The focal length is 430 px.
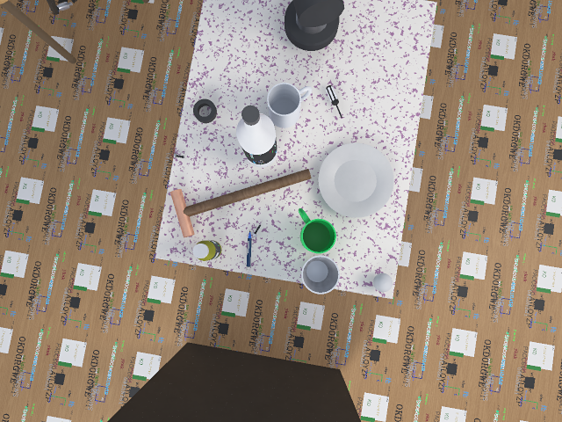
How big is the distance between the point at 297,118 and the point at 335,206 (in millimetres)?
221

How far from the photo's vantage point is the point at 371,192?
100.6cm

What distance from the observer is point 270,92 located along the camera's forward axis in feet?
3.055

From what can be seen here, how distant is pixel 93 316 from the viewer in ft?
5.385

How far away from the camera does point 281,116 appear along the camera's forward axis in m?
0.931

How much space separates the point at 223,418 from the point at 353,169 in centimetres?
66.3

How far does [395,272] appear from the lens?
0.996 m

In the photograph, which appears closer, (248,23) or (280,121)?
(280,121)

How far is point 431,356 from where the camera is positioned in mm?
1610

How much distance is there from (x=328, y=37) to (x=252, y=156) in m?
0.353

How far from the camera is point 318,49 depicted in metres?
1.030

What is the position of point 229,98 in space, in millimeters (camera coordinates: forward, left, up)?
(1032, 123, 271)

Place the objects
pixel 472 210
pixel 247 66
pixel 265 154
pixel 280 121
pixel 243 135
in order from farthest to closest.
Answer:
pixel 472 210, pixel 247 66, pixel 280 121, pixel 265 154, pixel 243 135

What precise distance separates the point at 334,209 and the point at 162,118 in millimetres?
983

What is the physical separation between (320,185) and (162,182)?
2.875ft

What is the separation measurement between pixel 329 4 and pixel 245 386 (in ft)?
3.367

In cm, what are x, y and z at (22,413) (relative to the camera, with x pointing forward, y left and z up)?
(161.9, 97.3, -76.1)

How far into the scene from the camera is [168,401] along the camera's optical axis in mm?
1062

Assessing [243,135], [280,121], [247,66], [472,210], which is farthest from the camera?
[472,210]

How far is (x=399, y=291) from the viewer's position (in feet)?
5.346

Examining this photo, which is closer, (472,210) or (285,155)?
(285,155)

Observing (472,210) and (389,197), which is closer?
(389,197)

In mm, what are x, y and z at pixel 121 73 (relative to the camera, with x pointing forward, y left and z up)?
(1709, 633, 546)
